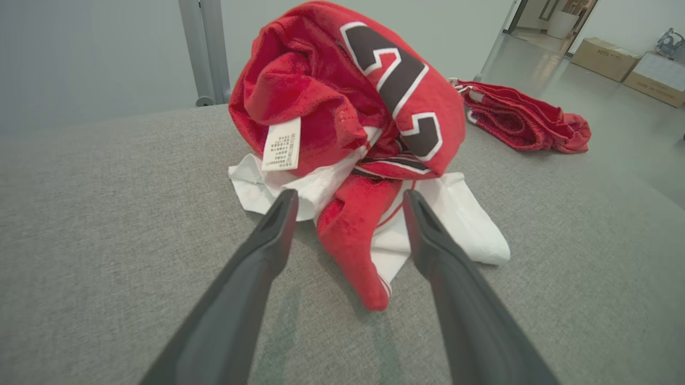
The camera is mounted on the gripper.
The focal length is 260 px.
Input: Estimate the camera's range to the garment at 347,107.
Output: 0.133 m
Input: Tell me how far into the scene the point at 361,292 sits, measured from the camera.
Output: 0.129 m
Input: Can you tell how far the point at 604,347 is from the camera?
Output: 0.154 m
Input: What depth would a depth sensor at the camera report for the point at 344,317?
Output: 0.139 m
